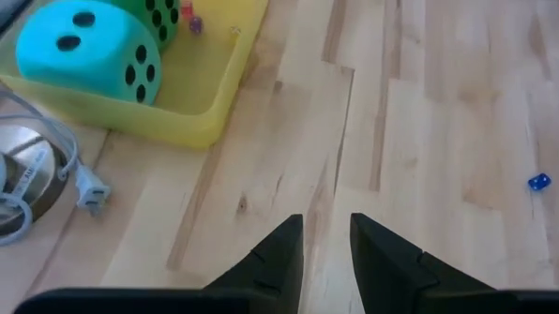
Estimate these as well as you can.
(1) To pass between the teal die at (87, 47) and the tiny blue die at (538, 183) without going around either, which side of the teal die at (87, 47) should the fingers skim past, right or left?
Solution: Right.
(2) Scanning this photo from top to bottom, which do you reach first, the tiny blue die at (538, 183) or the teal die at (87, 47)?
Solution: The teal die.
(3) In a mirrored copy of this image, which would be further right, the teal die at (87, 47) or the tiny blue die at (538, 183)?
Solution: The teal die.
